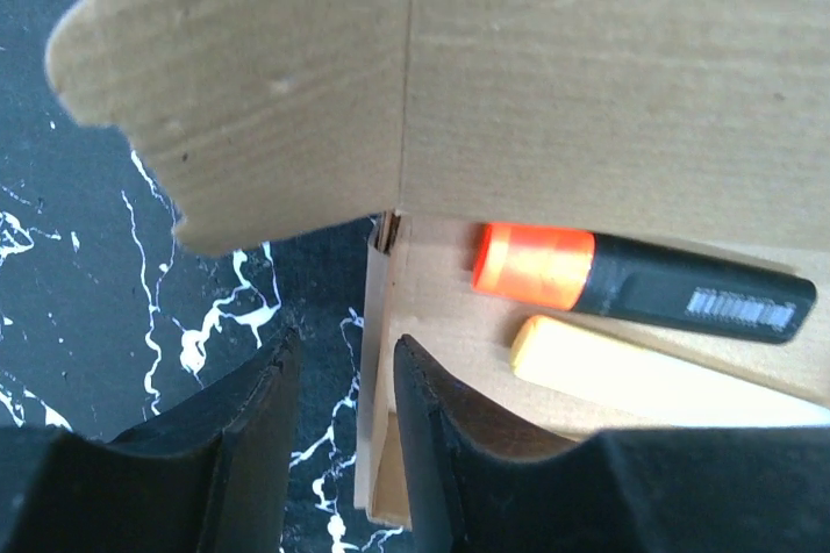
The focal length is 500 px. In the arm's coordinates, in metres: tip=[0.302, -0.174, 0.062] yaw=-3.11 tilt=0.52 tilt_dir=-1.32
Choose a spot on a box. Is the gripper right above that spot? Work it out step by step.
Box: pixel (643, 119)
Going straight down, the gripper lands at: (360, 289)
Error right in the picture ≈ 0.056 m
Error up in the picture ≈ 0.066 m
Picture right, in the arm's axes = (cos(yaw), sin(yaw)) = (cos(-3.11), sin(-3.11)) = (-1.000, -0.032)
Picture up, in the arm's axes = (-sin(yaw), cos(yaw)) = (0.032, -1.000)
Move = error right · picture right + error up · picture up = 0.056 · (-1.000, -0.032) + 0.066 · (0.032, -1.000) = (-0.054, -0.068) m
Goal = tip + move = (0.302, -0.174) + (-0.054, -0.068) = (0.248, -0.242) m
Length of the move = √((-0.054)² + (-0.068)²) = 0.087 m
Lined up (within 0.02 m)? 0.087 ≥ 0.02, so no
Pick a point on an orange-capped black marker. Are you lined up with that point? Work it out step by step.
Orange-capped black marker: pixel (569, 270)
Going straight down, the gripper lands at: (360, 289)
Error right in the picture ≈ 0.068 m
Error up in the picture ≈ 0.018 m
Picture right, in the arm's axes = (cos(yaw), sin(yaw)) = (cos(-3.11), sin(-3.11)) = (-1.000, -0.032)
Picture up, in the arm's axes = (-sin(yaw), cos(yaw)) = (0.032, -1.000)
Move = error right · picture right + error up · picture up = 0.068 · (-1.000, -0.032) + 0.018 · (0.032, -1.000) = (-0.067, -0.020) m
Goal = tip + move = (0.302, -0.174) + (-0.067, -0.020) = (0.235, -0.194) m
Length of the move = √((-0.067)² + (-0.020)²) = 0.070 m
Lined up (within 0.02 m)? 0.070 ≥ 0.02, so no
